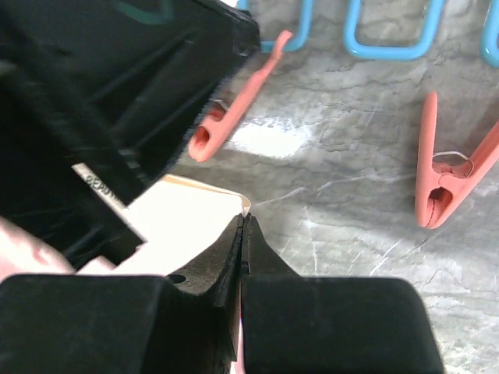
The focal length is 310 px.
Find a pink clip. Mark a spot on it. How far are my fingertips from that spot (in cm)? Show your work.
Where the fingertips would meet: pixel (244, 223), depth ≈ 14.9 cm
Pink clip: pixel (214, 130), depth ≈ 15.1 cm
Forward = object depth - fingertip depth = 15.1 - 14.9 = 0.2 cm
Right of the fingertips ≈ -1.5 cm
Down from the fingertips ≈ -4.5 cm
Total distance = sqrt(forward^2 + right^2 + down^2) = sqrt(0.2^2 + (-1.5)^2 + (-4.5)^2) = 4.7 cm
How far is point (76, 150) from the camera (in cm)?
6.8
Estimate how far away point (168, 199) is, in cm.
20.1
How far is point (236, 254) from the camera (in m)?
0.098
